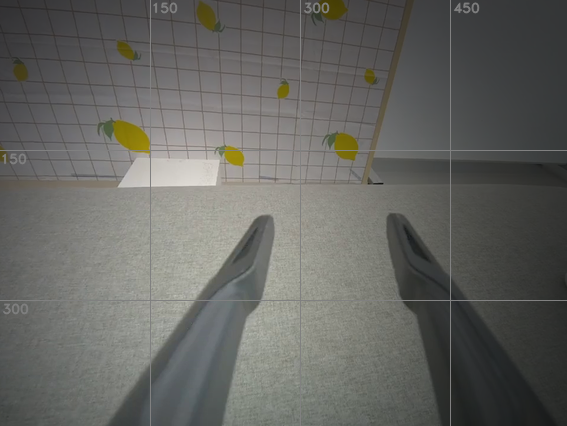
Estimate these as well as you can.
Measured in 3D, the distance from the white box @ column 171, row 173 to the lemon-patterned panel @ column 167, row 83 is 219 millimeters.
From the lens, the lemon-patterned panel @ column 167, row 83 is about 708 millimeters away.
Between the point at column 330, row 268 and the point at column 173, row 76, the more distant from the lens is the point at column 173, row 76.
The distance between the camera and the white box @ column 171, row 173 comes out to 780 millimeters.
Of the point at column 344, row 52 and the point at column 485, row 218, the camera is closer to the point at column 485, row 218.
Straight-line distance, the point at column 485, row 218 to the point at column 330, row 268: 237 millimeters.
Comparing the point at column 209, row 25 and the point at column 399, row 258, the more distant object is the point at column 209, row 25.
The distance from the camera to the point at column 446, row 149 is 1114 millimeters.
